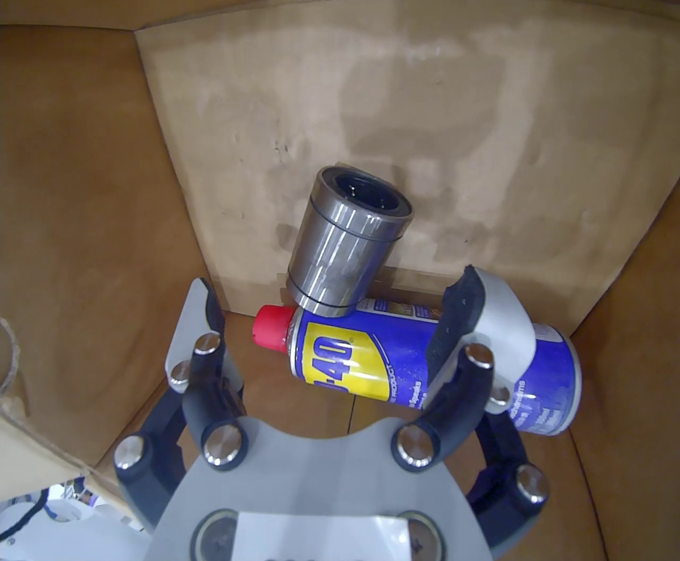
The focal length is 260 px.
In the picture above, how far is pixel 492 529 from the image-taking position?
5.6 centimetres

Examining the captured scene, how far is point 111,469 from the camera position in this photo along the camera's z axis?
0.15m

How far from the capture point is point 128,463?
0.06 m

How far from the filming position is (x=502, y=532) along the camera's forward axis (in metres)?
0.06

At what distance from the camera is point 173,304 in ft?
0.63

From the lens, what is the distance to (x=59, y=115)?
0.11m

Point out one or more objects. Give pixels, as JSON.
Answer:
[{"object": "shiny metal cylinder", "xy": [343, 239]}]
